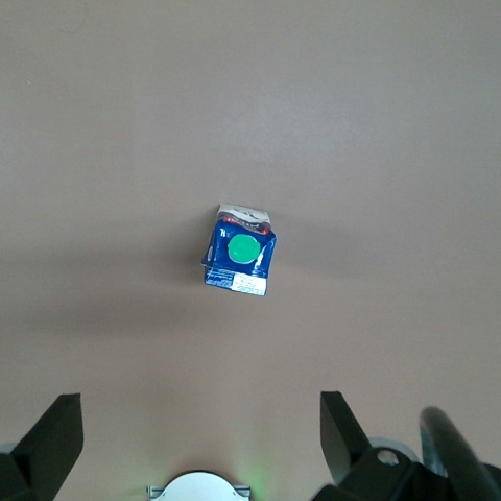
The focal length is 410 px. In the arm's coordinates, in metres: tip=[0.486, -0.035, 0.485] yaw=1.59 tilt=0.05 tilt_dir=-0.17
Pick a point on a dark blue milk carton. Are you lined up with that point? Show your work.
Dark blue milk carton: at (238, 258)
Where the gripper would land: (218, 263)
Error right in the image ≈ 0.022 m
Error up in the image ≈ 0.006 m
Image right, in the arm's axes = (cos(yaw), sin(yaw)) = (cos(1.59), sin(1.59)) = (-0.019, 1.000)
Image up, in the arm's axes = (-sin(yaw), cos(yaw)) = (-1.000, -0.019)
Move = error right × image right + error up × image up = 0.022 × (-0.019, 1.000) + 0.006 × (-1.000, -0.019) = (-0.006, 0.022) m
Target = tip + move = (0.486, -0.035) + (-0.006, 0.022) = (0.480, -0.013) m
Distance to move = √((-0.006)² + 0.022²) = 0.023 m
Lined up (within 0.02 m)? 0.023 ≥ 0.02, so no
